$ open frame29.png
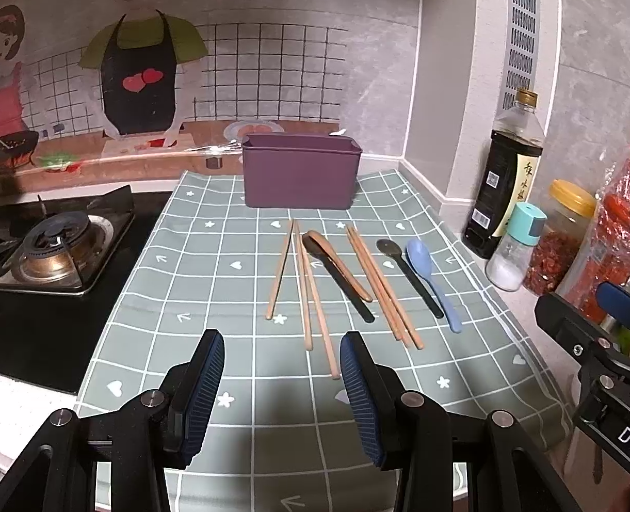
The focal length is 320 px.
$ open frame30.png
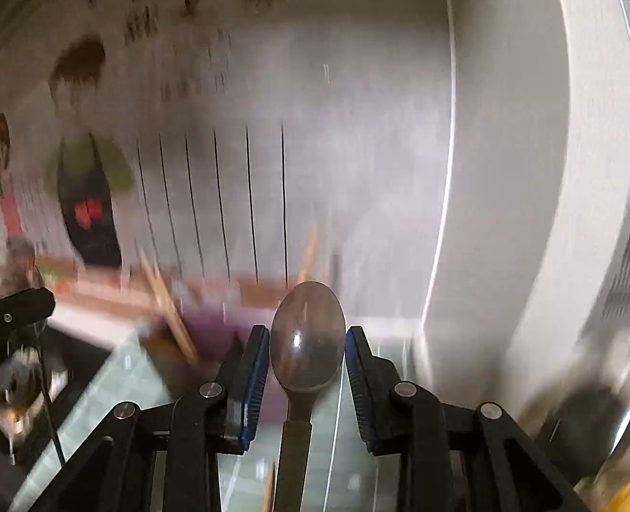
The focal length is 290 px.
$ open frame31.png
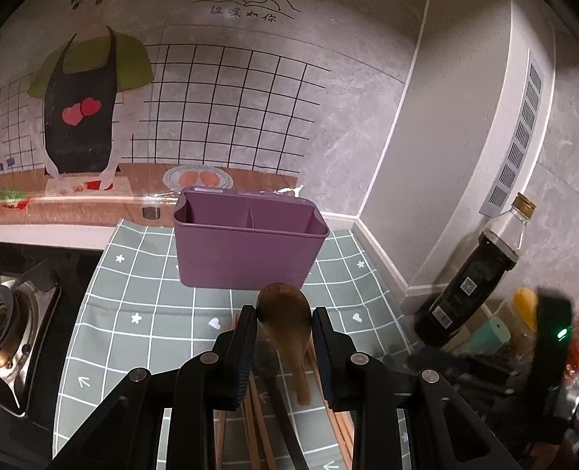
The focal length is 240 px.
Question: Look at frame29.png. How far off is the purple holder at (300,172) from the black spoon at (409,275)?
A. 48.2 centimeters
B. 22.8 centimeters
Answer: B. 22.8 centimeters

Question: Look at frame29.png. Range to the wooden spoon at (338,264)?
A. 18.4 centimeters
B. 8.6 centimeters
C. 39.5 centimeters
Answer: C. 39.5 centimeters

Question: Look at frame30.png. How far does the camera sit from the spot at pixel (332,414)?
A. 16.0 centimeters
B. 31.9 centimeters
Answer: B. 31.9 centimeters

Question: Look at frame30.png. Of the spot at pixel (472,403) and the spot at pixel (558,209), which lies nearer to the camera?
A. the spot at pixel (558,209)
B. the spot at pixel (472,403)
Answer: A. the spot at pixel (558,209)

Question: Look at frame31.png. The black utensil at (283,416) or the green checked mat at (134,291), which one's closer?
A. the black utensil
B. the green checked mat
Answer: A. the black utensil

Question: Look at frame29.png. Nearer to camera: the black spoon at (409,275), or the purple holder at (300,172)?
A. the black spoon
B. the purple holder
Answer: A. the black spoon

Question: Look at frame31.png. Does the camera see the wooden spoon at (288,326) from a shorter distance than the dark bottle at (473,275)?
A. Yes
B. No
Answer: A. Yes

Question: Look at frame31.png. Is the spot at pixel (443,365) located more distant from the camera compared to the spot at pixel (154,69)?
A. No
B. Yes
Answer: A. No

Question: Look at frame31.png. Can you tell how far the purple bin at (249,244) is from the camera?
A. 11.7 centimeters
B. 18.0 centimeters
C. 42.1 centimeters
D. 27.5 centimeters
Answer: D. 27.5 centimeters

